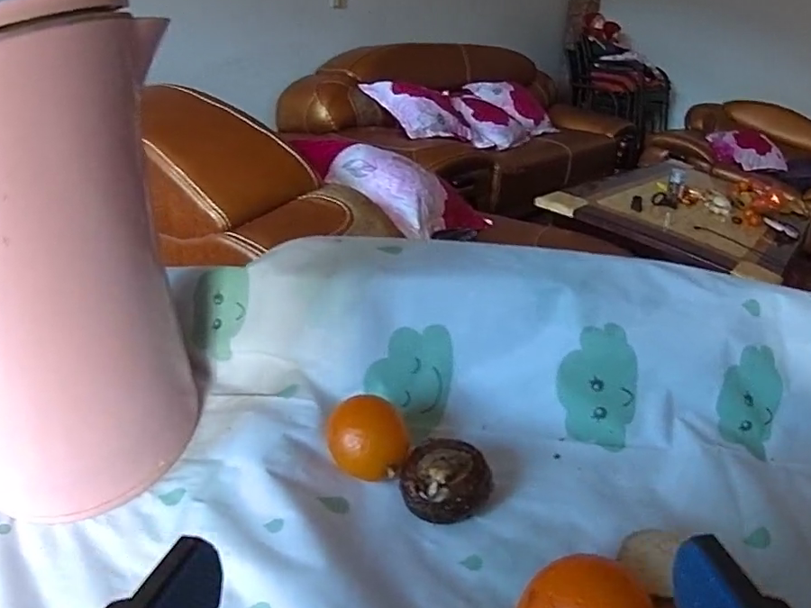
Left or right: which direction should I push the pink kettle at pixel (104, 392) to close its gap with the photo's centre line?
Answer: right
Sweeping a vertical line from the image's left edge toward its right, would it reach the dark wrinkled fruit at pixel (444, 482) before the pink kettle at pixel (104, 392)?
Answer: no
